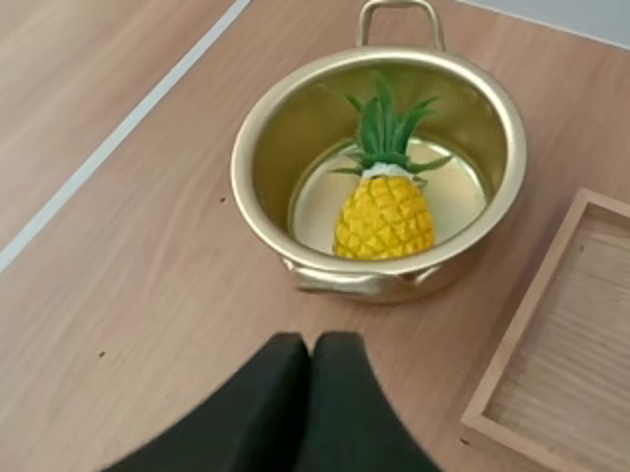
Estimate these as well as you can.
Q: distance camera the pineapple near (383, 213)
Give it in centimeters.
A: approximately 41.9 cm
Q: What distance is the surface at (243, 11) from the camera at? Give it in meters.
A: approximately 0.623 m
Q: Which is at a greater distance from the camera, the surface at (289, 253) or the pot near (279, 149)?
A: the pot near (279, 149)
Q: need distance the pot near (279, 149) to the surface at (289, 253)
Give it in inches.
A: approximately 4.0 in
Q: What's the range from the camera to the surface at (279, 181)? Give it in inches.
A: approximately 19.0 in
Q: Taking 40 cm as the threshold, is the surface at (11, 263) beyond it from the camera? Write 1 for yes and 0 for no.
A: 1
